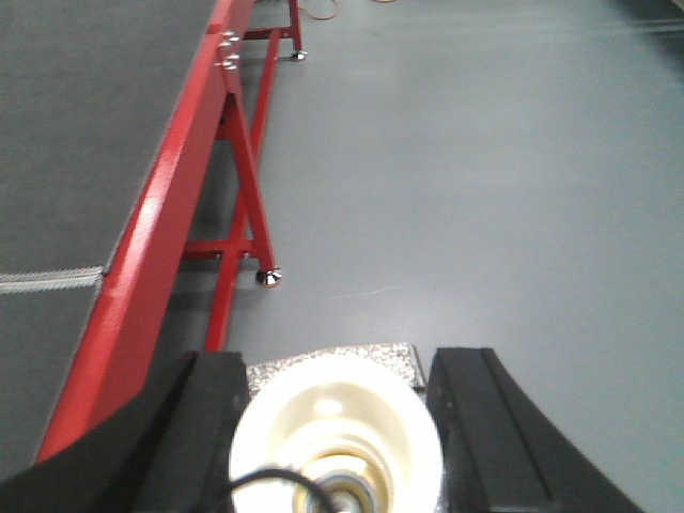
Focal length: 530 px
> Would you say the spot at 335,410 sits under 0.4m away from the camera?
Yes
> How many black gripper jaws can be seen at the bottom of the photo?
Two jaws.
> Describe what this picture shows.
A gripper holds a round, cream-coloured, hollow object with a metallic centre above a grey floor, beside a dark belt on a red metal frame.
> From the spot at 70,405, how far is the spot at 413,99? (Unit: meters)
Approx. 1.80m
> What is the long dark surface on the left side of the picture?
It looks like a dark grey conveyor belt on a red metal frame.
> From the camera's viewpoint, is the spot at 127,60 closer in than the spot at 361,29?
Yes
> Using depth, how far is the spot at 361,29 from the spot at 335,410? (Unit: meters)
Approx. 2.48m
